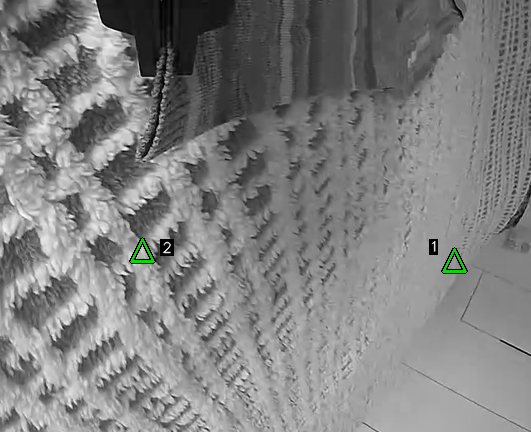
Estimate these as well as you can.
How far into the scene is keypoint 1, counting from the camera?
roughly 1.333 m

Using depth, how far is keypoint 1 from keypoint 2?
roughly 1.380 m

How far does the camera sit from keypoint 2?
roughly 0.166 m

